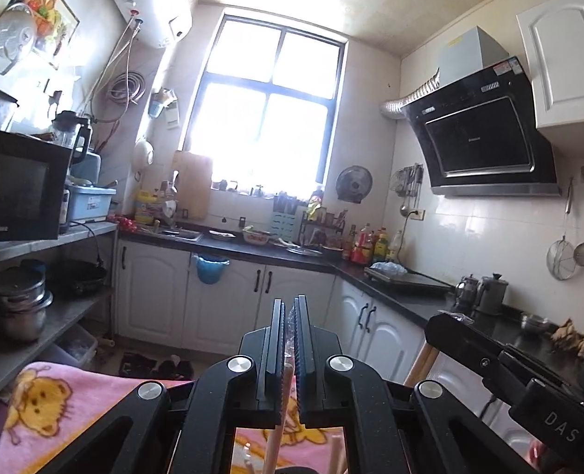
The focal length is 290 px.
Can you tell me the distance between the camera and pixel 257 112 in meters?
2.107

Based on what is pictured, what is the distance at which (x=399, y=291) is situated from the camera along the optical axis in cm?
117.8

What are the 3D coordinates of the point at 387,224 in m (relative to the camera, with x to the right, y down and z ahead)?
(0.753, -0.101, 2.172)

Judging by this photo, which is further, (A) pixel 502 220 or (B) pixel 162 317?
(B) pixel 162 317

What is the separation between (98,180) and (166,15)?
1084mm

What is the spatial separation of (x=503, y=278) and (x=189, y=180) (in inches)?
78.00

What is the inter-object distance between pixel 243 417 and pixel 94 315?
1.697 meters

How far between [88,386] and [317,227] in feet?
5.888

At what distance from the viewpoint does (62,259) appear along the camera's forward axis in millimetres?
1228

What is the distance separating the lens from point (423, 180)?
181.8 cm

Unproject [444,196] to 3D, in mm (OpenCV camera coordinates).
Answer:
(948, -254, 1595)

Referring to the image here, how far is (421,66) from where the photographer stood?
1.908 m

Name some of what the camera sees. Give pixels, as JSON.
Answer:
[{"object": "plastic-wrapped chopstick", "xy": [273, 447]}]

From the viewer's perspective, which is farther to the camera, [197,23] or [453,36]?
[197,23]

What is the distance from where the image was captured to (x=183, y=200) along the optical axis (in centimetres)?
187.0

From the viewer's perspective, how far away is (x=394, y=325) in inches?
40.29

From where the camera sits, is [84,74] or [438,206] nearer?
[84,74]

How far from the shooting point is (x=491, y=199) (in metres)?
1.215
